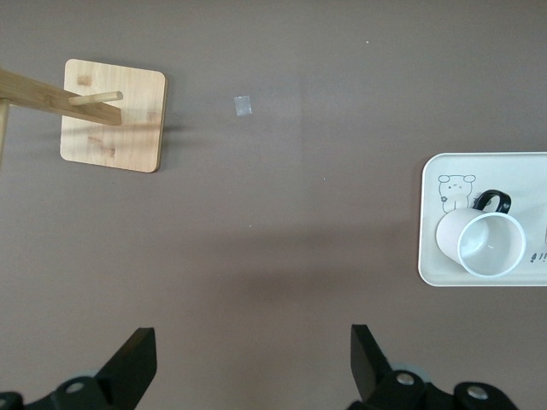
Prompt: Relative to the TCP, is the small pale scrap at x=242, y=102 off to the right? Answer yes or no.
Response: no

Prompt: Looking down the gripper's axis, how far ahead of the tips is the small pale scrap at x=242, y=102? A rough figure will do. Answer in a sentence.
Response: The small pale scrap at x=242, y=102 lies ahead of the gripper tips, along the gripper axis, by 380 mm.

Prompt: For the gripper to line up with the small pale scrap at x=242, y=102, what vertical move in the gripper's own frame is needed? A rough figure will do. Answer in a sentence.
Response: In the wrist camera image, the vertical offset of the small pale scrap at x=242, y=102 from the gripper's pointing line is 199 mm up.

